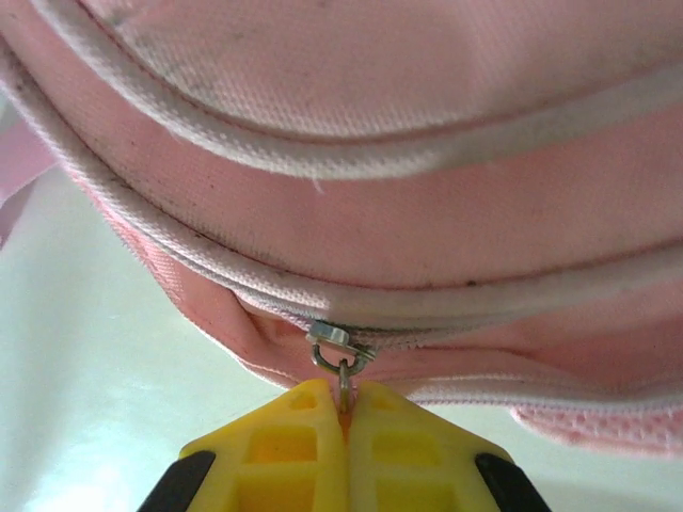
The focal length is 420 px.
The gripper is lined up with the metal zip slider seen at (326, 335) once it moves 0 cm to the left and 1 cm up.
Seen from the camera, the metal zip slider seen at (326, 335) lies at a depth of 10 cm.
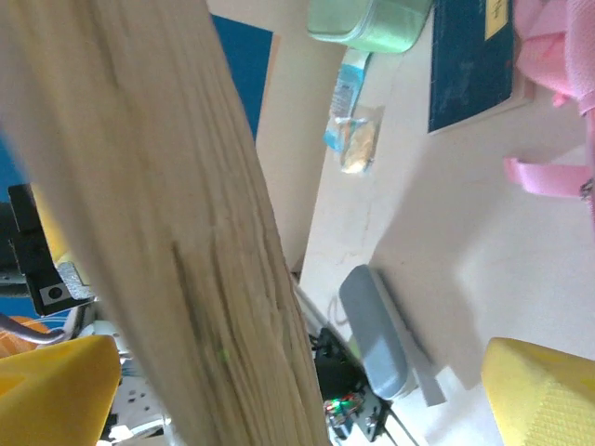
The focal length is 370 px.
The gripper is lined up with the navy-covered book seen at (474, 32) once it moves 19 cm to the right and 8 cm up.
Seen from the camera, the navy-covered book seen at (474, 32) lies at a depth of 39 cm.
